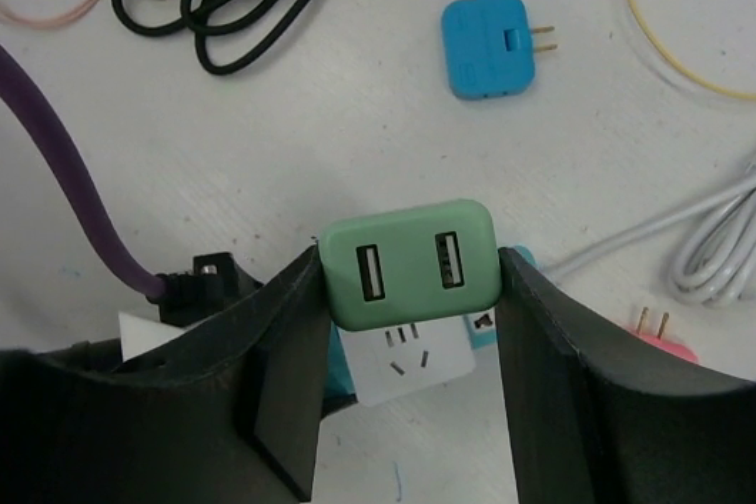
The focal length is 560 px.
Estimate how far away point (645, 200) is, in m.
0.36
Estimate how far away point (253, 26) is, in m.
0.39
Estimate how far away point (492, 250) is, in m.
0.13
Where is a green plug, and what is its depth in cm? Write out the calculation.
Location: (408, 253)
Opposite edges: (325, 281), (496, 250)
Size in pixels = √((496 - 325)² + (281 - 250)²) = 174 px
Physical size ≈ 4.0 cm
Depth = focal length · physical size / size in pixels = 560 · 4.0 / 174 = 12.9 cm
